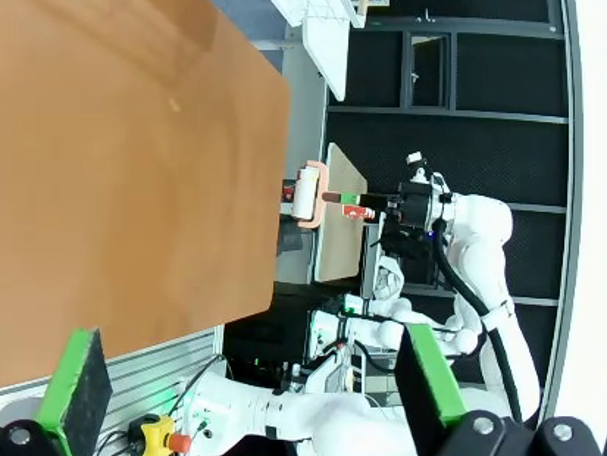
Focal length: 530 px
<question>Which of the spot at pixel (190, 390) and the spot at pixel (60, 239) is at the greater distance from the camera?</question>
<answer>the spot at pixel (190, 390)</answer>
<question>From the camera's point of view, how much farther is the spot at pixel (598, 250) than the spot at pixel (338, 250)?</question>
<answer>989 mm</answer>
<question>depth of the spot at pixel (197, 253)</question>
<answer>906 mm</answer>
<question>Which is farther out, the spot at pixel (28, 36) or the spot at pixel (585, 209)?</question>
<answer>the spot at pixel (585, 209)</answer>
